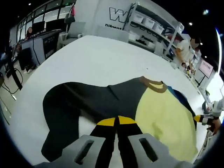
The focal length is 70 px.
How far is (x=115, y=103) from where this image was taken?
15.5cm

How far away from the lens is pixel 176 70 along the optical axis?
0.715 meters

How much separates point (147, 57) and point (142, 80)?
1.295 feet

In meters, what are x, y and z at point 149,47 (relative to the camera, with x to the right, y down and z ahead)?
(1.011, -1.024, 1.764)

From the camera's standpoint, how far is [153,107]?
17.6 cm

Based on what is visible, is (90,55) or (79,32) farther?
(79,32)

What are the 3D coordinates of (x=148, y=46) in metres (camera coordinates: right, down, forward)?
(0.979, -1.061, 1.755)

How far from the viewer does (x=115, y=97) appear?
0.561 ft

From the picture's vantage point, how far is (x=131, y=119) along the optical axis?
9.7 cm

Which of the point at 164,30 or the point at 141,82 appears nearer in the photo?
the point at 141,82

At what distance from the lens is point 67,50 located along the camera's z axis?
0.298 m

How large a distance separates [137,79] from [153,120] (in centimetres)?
14.4

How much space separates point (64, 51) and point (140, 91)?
1.277 feet

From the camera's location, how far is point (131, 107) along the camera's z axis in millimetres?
159

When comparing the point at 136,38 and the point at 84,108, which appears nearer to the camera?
the point at 84,108

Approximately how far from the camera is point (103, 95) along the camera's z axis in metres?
0.160

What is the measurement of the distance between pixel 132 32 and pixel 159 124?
223.1 centimetres

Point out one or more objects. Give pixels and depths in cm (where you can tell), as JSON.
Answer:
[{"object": "garment", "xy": [164, 115], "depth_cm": 16.2}, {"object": "red-lettered screen", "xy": [205, 67]}, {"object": "big white table", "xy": [105, 59], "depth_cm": 30.5}, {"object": "grey chair", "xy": [75, 29], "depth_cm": 133.8}]
